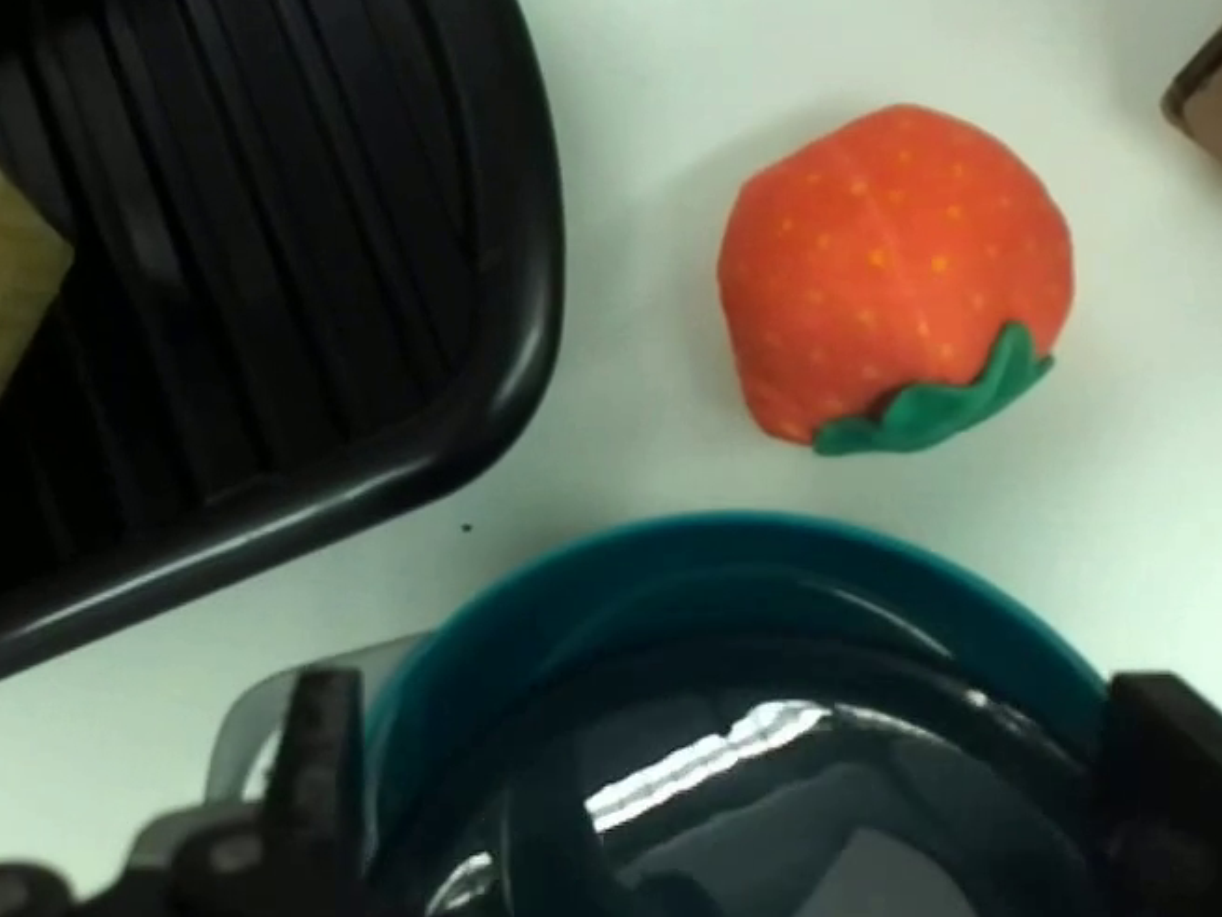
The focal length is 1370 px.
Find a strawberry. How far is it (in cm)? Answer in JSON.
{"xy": [893, 286], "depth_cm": 20.4}
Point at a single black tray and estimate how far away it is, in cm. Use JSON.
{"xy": [231, 181], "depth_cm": 27.4}
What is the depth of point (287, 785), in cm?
12.9
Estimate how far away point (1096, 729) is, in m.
0.17
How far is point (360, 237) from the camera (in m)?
0.27
